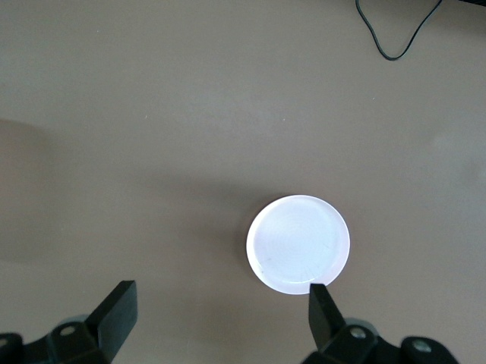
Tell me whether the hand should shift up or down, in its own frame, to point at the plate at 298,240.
The gripper should go down.
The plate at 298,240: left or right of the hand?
I'm going with right.
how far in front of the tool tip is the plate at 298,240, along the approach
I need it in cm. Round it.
36 centimetres from the fingertips.
